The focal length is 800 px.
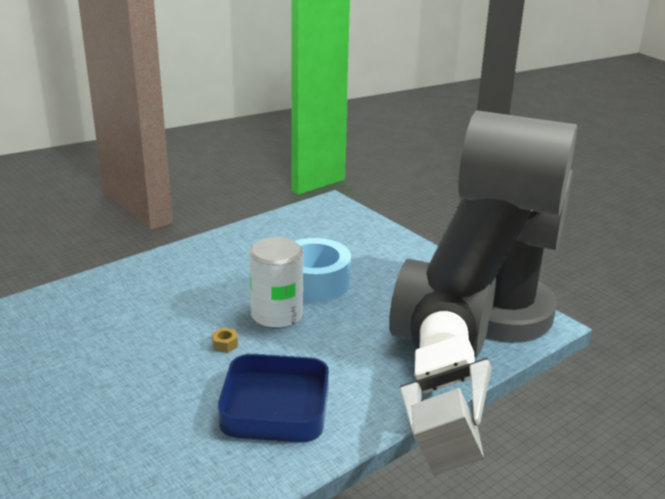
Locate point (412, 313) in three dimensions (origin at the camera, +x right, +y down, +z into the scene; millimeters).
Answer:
(104, 83, 1036)

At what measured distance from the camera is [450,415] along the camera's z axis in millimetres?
792

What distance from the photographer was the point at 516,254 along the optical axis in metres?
1.068

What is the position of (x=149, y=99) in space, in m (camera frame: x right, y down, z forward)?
(-0.582, -0.475, 2.528)

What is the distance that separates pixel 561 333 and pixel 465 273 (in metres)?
0.218

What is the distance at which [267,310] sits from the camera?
1103mm

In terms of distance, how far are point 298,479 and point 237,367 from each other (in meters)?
0.194

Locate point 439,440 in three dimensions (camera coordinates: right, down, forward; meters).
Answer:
(0.106, 0.189, 0.793)

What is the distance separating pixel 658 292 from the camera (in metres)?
2.452

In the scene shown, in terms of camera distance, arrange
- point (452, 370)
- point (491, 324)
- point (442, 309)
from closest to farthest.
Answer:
1. point (452, 370)
2. point (442, 309)
3. point (491, 324)

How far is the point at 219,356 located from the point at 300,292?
143 mm

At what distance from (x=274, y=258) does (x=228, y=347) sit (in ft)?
0.437

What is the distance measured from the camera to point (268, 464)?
2.925ft

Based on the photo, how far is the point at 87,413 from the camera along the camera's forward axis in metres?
0.958

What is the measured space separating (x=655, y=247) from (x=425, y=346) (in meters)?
1.989

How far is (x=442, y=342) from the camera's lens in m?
0.958

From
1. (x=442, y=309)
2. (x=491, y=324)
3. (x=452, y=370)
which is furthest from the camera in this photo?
(x=491, y=324)

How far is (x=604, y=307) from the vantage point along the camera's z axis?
2373mm

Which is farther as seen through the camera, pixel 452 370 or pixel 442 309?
pixel 442 309

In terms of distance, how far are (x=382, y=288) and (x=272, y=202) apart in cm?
176.7

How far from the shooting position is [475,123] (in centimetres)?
93.6
